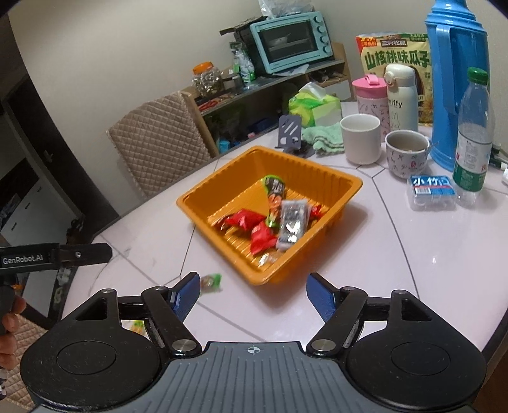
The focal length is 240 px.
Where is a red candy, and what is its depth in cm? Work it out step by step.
Location: (263, 238)
Edge pixels: (250, 247), (272, 230)
Span in pixels = sqrt((272 - 250)^2 + (247 - 230)^2) = 28 px
Real span ≈ 4.2 cm
Distance = focal length * real span / span in pixels = 240 * 4.2 / 28 = 36.0 cm
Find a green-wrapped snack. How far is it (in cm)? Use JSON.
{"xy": [274, 185], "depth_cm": 43.0}
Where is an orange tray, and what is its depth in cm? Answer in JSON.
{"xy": [233, 188], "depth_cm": 49.5}
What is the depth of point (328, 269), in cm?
31.7
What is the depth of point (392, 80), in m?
0.335
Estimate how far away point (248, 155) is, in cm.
49.4
